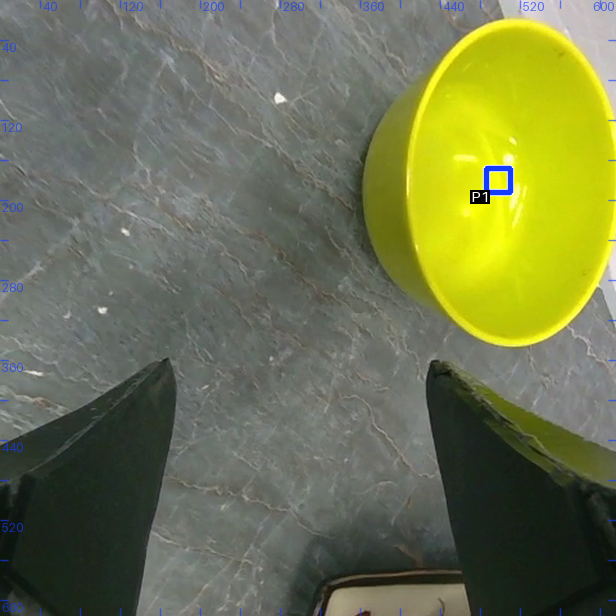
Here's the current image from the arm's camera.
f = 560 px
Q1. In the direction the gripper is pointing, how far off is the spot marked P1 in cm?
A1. 11.7 cm

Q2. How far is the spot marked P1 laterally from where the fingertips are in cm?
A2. Right: 8.6 cm

